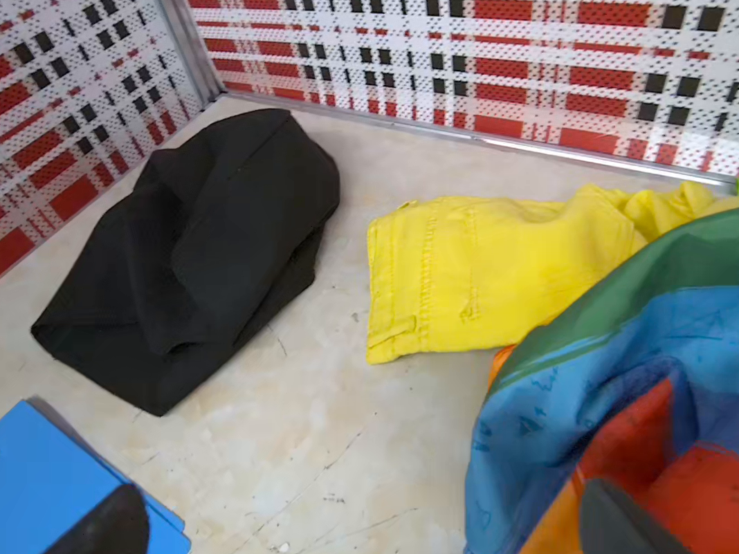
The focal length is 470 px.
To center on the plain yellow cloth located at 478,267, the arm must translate right.
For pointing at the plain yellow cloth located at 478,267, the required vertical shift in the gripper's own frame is down.
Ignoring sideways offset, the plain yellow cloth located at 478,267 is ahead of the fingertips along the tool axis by 0.275 meters.
